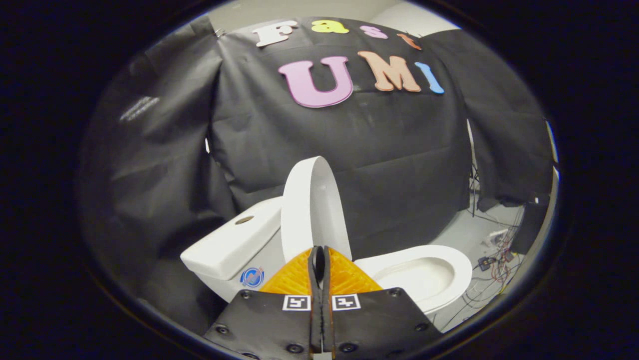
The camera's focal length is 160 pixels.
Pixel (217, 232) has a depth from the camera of 25.6 cm.
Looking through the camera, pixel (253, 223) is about 27.5 cm away.
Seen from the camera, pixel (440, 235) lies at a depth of 83.2 cm.
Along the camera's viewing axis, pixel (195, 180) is 35.7 cm out.
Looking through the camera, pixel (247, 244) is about 21.4 cm away.
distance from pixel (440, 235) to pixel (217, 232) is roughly 116.5 cm
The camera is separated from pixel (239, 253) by 18.9 cm.
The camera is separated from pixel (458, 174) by 75.7 cm.
